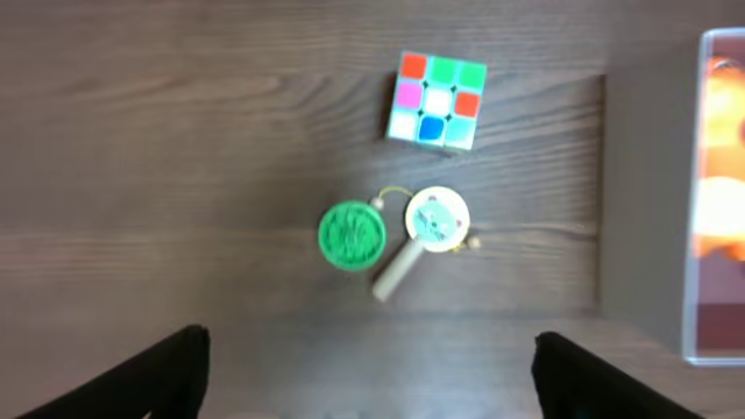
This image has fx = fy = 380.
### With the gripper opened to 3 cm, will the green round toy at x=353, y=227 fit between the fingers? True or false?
False.

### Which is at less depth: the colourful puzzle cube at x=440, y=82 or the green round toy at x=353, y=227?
The colourful puzzle cube.

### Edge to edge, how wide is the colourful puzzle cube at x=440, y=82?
5.5 cm.

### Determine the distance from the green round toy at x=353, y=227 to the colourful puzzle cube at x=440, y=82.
12.0 cm.

